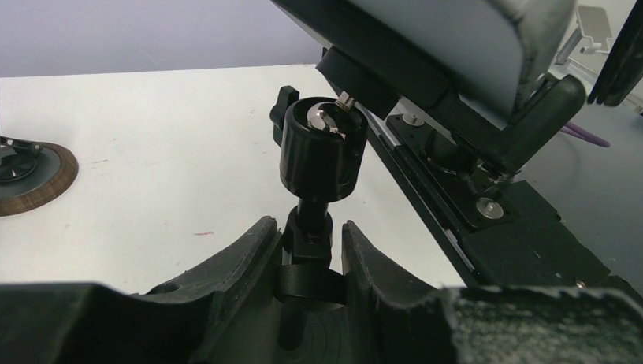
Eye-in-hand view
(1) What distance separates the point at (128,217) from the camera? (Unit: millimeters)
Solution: 307
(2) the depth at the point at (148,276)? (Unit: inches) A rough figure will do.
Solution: 11
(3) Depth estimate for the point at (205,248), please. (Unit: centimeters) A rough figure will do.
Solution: 29
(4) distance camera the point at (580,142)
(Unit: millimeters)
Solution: 510
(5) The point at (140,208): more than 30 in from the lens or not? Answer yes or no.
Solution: No.
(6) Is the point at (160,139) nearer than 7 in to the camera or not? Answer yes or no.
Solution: No.
